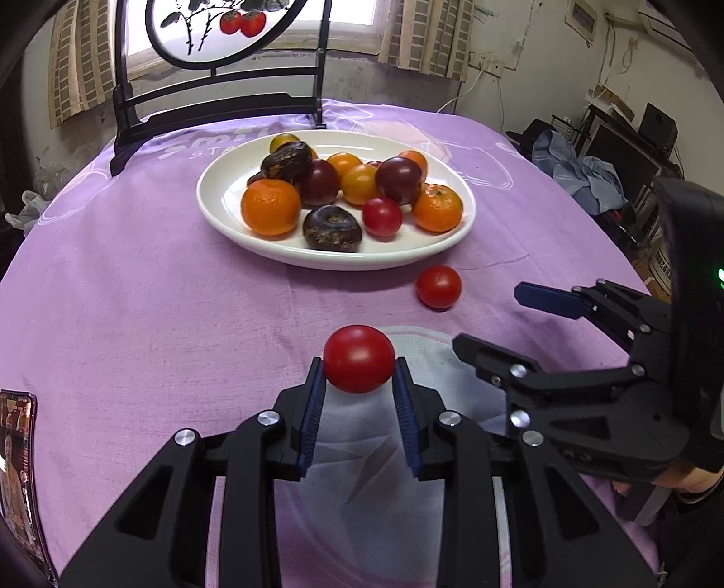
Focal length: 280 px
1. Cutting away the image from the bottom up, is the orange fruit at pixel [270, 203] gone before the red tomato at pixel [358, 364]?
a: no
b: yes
a
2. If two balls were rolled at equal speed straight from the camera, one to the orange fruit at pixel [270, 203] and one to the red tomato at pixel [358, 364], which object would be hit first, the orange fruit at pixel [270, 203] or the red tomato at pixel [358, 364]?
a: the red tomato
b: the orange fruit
a
